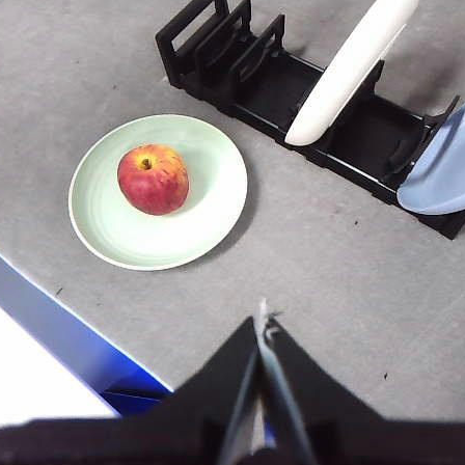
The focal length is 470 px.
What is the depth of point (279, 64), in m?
0.608
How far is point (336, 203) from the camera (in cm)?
52.8
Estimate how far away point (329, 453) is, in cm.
6.3
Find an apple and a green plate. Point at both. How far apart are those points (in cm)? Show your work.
Apple: at (153, 178), depth ≈ 47.2 cm
Green plate: at (132, 239), depth ≈ 51.5 cm
Gap in the image plane ≈ 7.0 cm
Depth gap = 51.5 − 47.2 = 4.3 cm
Straight-line distance = √(gap in the image plane² + depth gap²) = √(7.0² + 4.3²) = 8.2 cm
